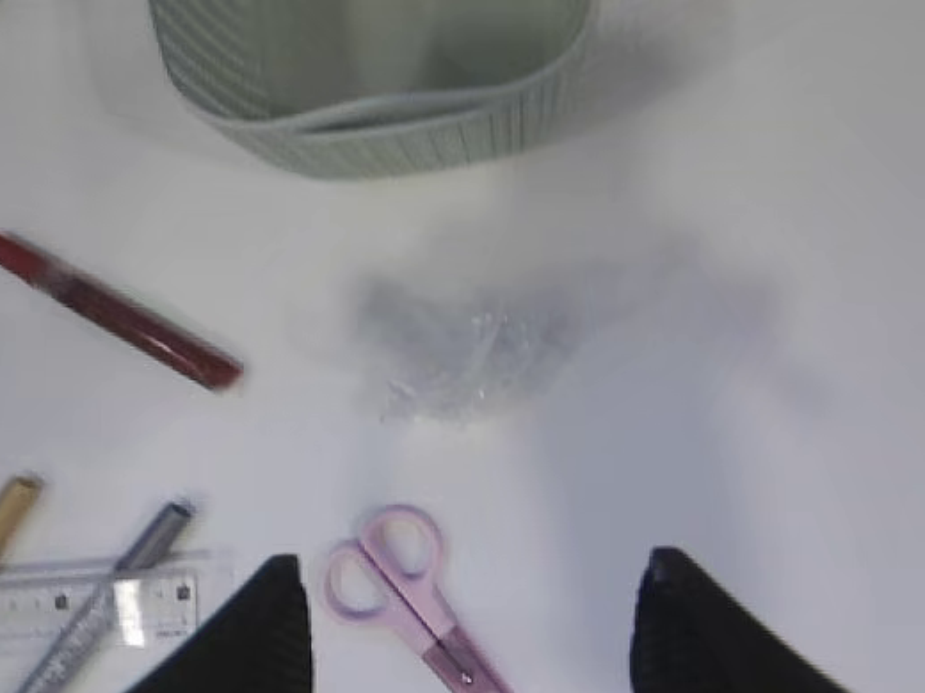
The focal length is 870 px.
**how far ahead of the gripper tips is the pink scissors at (438, 642) along its axis
A: 0.09 meters
B: 0.17 meters**
B: 0.17 meters

**How far off is the basket at (374, 134) from the fingertips in each gripper direction?
A: right: 0.03 meters, then up: 0.03 meters, then forward: 0.20 meters
B: left: 0.03 meters, then down: 0.03 meters, then forward: 0.20 meters
C: left: 0.03 meters, then up: 0.03 meters, then forward: 0.20 meters
D: right: 0.03 meters, then down: 0.03 meters, then forward: 0.20 meters**
C: left: 0.03 meters, then up: 0.03 meters, then forward: 0.20 meters

**Find the gripper displacement, left-right and up-down in the camera view, that aligns it with the pink scissors at (438, 642).
A: left: 0.01 meters, then up: 0.16 meters
B: left: 0.01 meters, then down: 0.16 meters**
B: left: 0.01 meters, then down: 0.16 meters

